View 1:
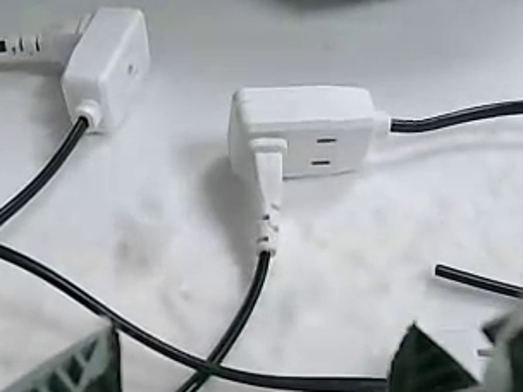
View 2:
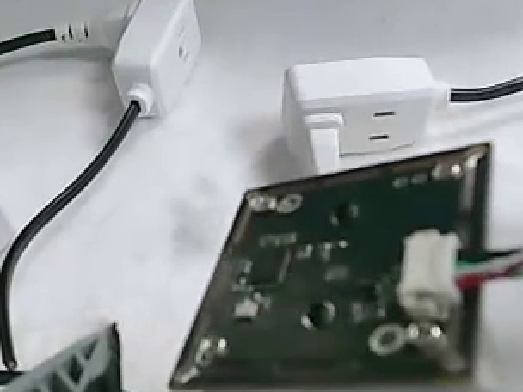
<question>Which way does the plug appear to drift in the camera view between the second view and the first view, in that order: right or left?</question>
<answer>left</answer>
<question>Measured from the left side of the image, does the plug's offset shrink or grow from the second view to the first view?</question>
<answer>shrink</answer>
